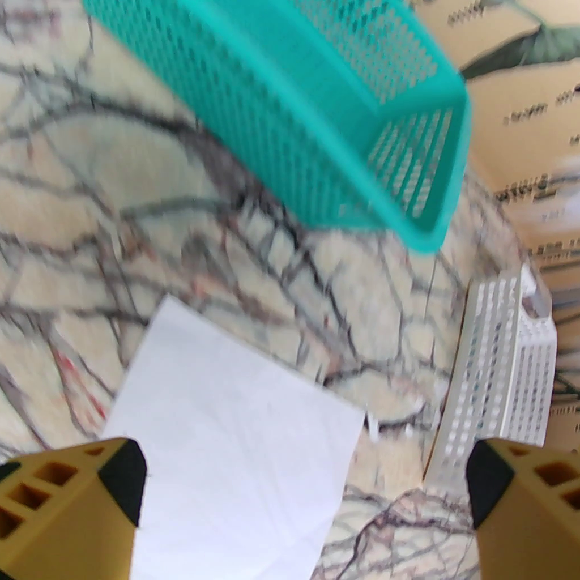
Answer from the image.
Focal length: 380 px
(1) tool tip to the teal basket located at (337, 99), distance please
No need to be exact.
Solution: 34 centimetres.
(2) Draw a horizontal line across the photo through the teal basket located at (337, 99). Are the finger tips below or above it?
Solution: Below.
